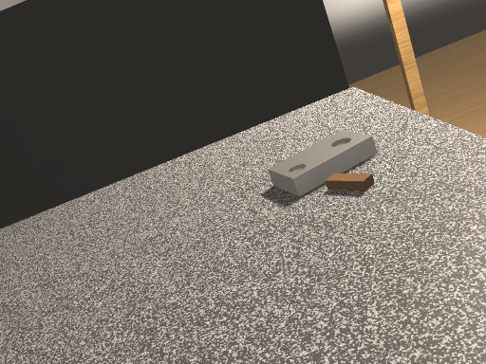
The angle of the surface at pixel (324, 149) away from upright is 90 degrees.
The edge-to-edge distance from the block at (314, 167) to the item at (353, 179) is 1.8 centimetres.
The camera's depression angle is 19 degrees.
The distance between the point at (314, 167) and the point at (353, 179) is 6.9 centimetres.
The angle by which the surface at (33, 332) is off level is 0 degrees.
